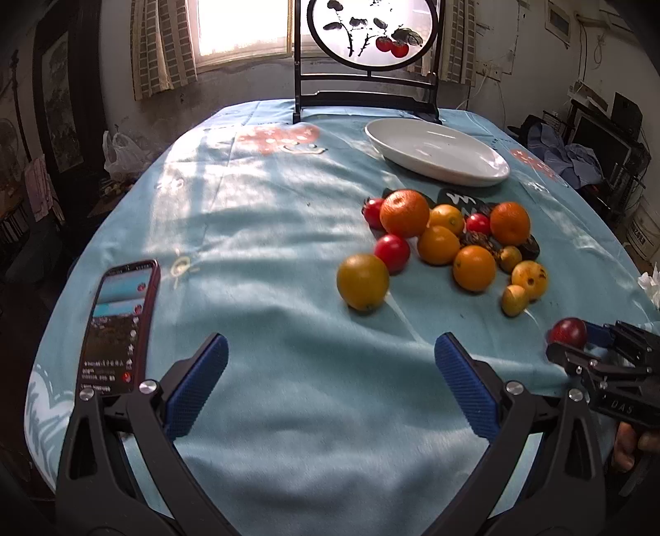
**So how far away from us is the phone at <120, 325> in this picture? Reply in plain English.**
I'd say 6 inches.

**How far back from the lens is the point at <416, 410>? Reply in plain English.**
The depth is 5 inches.

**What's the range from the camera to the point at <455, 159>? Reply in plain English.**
Roughly 15 inches.

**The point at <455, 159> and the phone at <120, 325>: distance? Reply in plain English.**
It comes to 20 inches.

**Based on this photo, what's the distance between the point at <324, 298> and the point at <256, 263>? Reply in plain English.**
~3 inches

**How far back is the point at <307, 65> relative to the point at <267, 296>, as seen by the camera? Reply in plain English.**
The point at <307, 65> is 29 inches farther back.

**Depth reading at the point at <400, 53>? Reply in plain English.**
Close to 17 inches.

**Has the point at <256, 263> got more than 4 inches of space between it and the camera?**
yes

